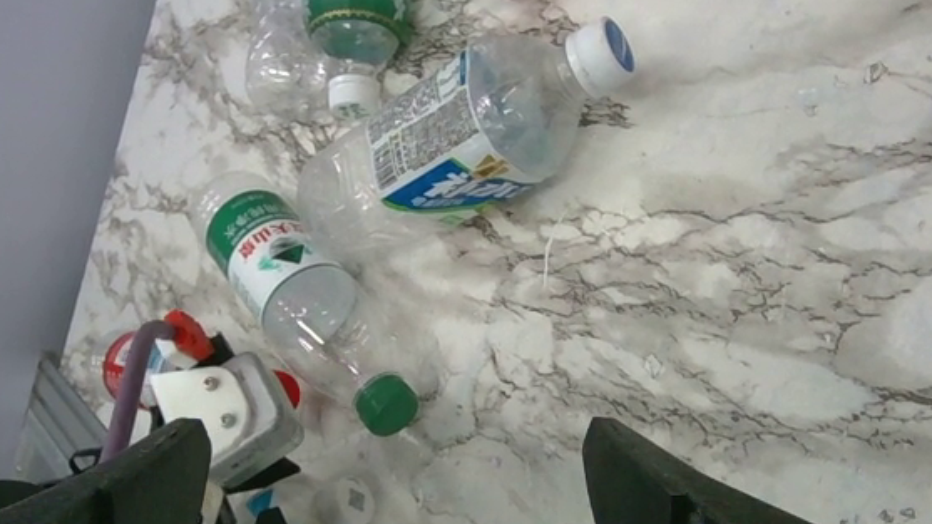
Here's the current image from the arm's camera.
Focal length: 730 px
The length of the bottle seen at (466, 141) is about 190 mm.
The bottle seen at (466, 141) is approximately 70 mm in width.
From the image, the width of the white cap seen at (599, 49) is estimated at 28 mm.
